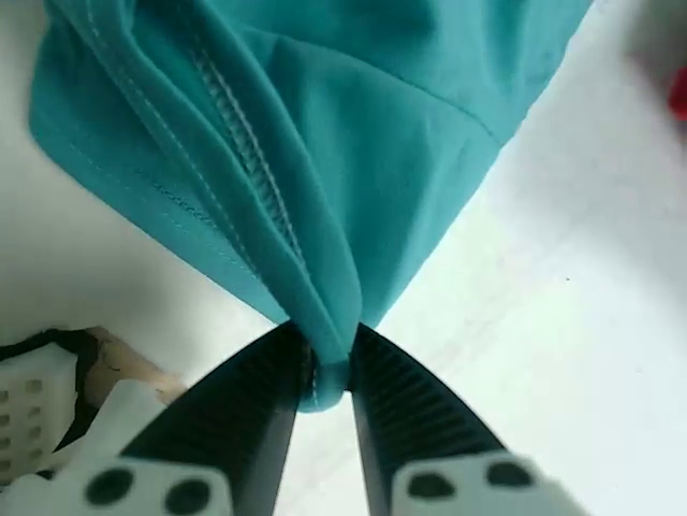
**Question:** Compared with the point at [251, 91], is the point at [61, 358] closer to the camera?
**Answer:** No.

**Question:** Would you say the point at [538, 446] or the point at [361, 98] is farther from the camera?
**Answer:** point at [538, 446]

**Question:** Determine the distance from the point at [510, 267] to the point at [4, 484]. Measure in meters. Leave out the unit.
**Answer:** 0.185

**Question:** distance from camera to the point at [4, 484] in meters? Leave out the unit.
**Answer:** 0.156

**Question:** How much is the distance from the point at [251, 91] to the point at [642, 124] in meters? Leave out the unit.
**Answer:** 0.128

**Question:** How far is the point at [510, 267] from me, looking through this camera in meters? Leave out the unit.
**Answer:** 0.174

